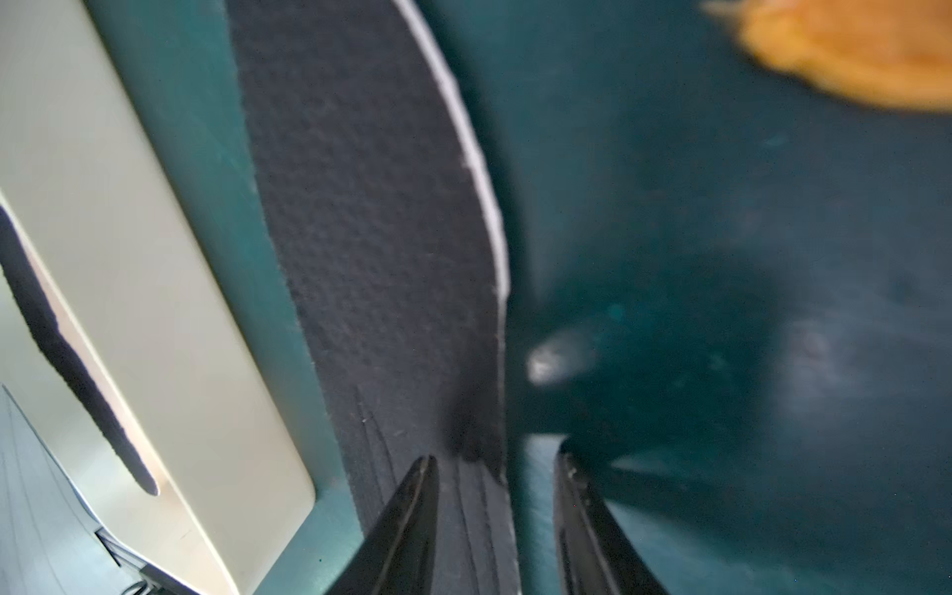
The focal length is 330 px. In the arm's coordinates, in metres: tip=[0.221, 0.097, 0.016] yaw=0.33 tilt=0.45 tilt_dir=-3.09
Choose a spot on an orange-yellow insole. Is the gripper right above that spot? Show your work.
Orange-yellow insole: pixel (870, 50)
Going straight down, the gripper lands at: (506, 472)
Offset right in the picture ~ 0.052 m
Offset up in the picture ~ 0.094 m
Picture right, in the arm's axes = (cos(yaw), sin(yaw)) = (cos(0.33), sin(0.33)) = (0.946, 0.324)
Picture up, in the arm's axes = (-sin(yaw), cos(yaw)) = (-0.324, 0.946)
Move = offset right * picture right + offset up * picture up = 0.052 * (0.946, 0.324) + 0.094 * (-0.324, 0.946) = (0.019, 0.106) m
Goal = tip + move = (0.221, 0.097) + (0.019, 0.106) = (0.240, 0.203) m
Length of the move = sqrt(0.019**2 + 0.106**2) = 0.108 m
Lined up (within 0.02 m)? 0.108 >= 0.02, so no
